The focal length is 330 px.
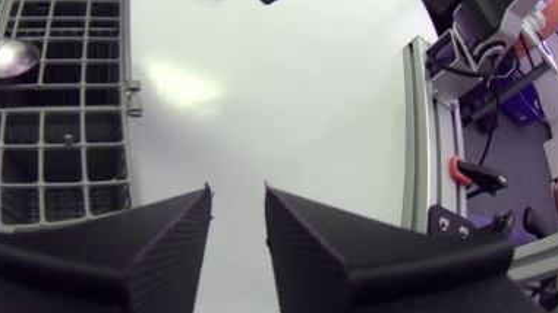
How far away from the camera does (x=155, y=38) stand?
0.969ft

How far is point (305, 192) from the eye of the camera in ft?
1.020

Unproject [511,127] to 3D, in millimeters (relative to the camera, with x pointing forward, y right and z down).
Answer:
(2314, 1991, -155)

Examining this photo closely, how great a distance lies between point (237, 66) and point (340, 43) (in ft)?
0.543

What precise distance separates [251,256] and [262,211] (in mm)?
41

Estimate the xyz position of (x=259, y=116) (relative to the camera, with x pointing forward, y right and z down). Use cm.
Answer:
(31.8, -1.8, -3.9)

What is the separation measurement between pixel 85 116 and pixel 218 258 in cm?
16.4

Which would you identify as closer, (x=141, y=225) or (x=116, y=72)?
(x=141, y=225)

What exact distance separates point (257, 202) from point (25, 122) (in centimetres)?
20.0

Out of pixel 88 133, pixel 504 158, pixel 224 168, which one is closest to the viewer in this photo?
pixel 88 133

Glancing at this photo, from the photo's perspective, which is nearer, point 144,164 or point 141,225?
point 141,225

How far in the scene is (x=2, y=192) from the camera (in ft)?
0.334

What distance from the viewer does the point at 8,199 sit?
0.348 feet

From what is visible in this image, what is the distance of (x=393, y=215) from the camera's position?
35.3cm

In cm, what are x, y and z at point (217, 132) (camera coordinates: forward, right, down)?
(29.2, -5.5, -2.1)

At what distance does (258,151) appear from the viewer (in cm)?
30.4

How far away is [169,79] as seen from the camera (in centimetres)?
28.7

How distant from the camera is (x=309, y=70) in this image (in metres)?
0.373

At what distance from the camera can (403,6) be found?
56.4 cm

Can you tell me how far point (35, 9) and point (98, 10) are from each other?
0.132 feet

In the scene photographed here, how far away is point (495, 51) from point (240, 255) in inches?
14.71

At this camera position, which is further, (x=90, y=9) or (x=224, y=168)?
(x=224, y=168)

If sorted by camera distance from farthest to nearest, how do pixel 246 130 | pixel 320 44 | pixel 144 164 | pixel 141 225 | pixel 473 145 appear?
pixel 473 145
pixel 320 44
pixel 246 130
pixel 144 164
pixel 141 225
